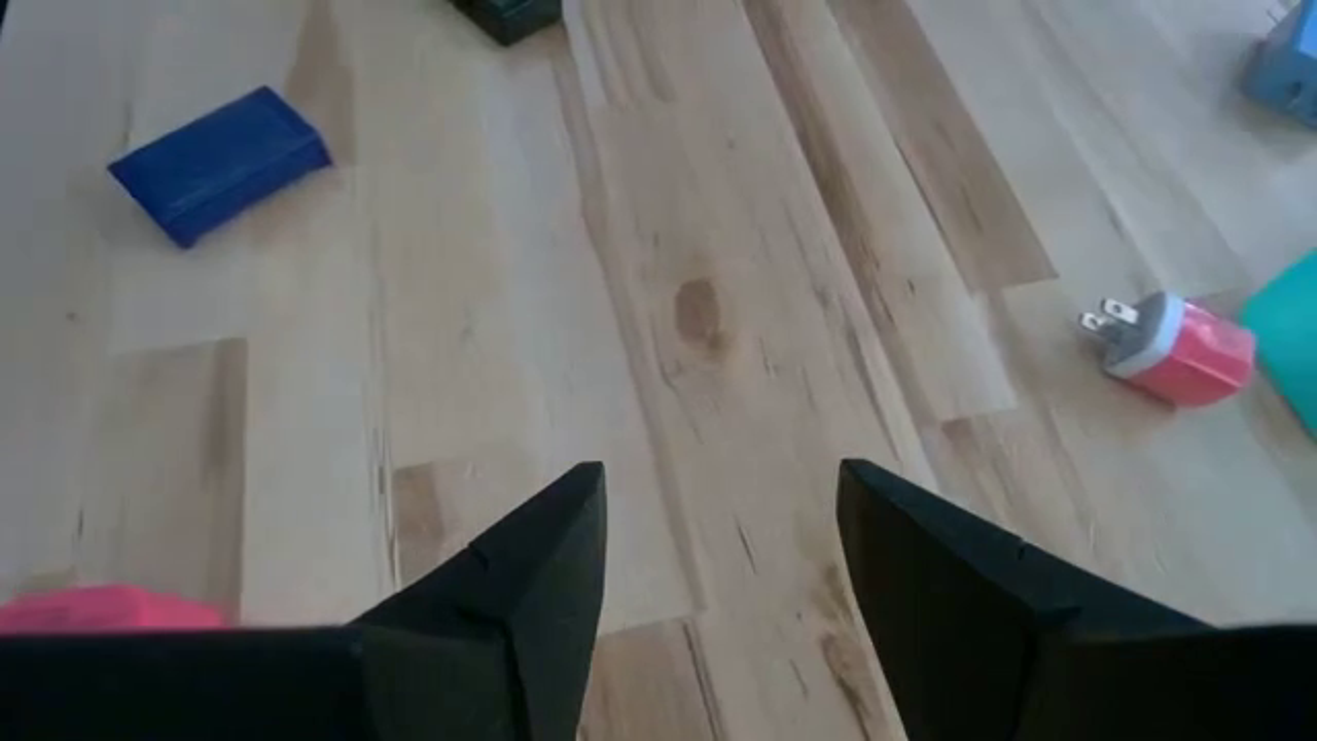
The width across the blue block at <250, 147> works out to 3.6 centimeters.
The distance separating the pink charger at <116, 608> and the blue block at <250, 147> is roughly 16.4 centimeters.
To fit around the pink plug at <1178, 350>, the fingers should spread 3.4 centimeters.
